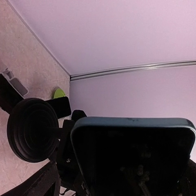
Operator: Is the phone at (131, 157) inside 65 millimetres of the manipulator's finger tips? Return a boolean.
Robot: True
